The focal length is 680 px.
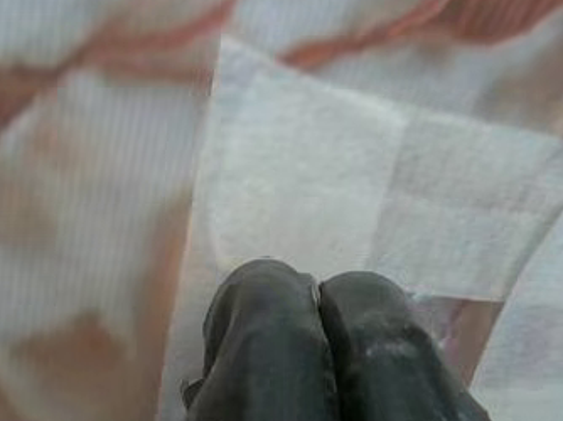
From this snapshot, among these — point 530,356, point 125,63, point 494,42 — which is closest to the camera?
point 125,63

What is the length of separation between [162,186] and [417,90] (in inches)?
1.80

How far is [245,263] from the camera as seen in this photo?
0.371 feet

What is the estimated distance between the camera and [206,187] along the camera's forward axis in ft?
0.353

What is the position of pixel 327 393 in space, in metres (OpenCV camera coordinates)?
(0.004, 0.018, 0.065)

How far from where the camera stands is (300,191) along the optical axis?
0.373 feet

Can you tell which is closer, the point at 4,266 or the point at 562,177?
the point at 4,266

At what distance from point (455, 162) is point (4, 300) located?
8.0cm

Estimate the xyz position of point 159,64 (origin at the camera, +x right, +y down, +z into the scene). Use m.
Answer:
(-0.018, -0.021, 0.100)

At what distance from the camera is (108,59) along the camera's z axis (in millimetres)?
98

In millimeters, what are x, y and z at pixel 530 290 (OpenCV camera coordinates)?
(50, 16, 136)

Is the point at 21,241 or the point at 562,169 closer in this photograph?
the point at 21,241

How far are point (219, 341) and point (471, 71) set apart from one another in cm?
6.4

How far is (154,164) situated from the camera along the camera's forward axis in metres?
0.103

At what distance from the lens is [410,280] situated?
12.7 cm

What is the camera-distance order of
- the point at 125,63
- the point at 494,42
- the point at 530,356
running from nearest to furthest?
the point at 125,63, the point at 494,42, the point at 530,356

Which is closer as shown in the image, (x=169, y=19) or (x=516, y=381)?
(x=169, y=19)

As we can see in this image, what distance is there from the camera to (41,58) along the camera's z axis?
3.72 inches

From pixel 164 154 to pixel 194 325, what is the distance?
3.0 centimetres

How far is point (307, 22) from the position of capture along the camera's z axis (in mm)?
106

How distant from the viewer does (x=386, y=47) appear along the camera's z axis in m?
0.112

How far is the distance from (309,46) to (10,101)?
4.5 cm
